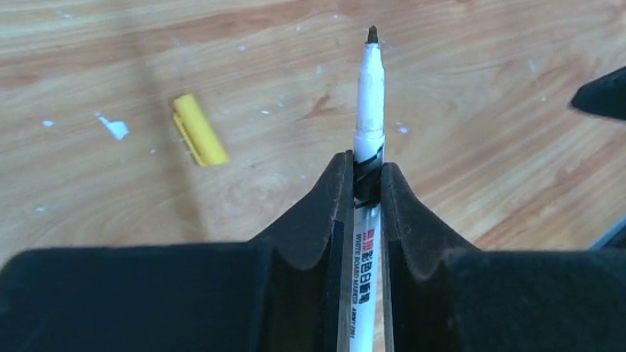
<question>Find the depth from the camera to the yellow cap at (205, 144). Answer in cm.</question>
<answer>23.9</answer>
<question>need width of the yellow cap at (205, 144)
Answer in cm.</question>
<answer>1.5</answer>
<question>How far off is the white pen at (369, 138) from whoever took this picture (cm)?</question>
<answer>13.8</answer>
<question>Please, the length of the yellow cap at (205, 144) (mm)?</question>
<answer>41</answer>
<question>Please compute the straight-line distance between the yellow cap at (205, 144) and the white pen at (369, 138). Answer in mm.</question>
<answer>134</answer>
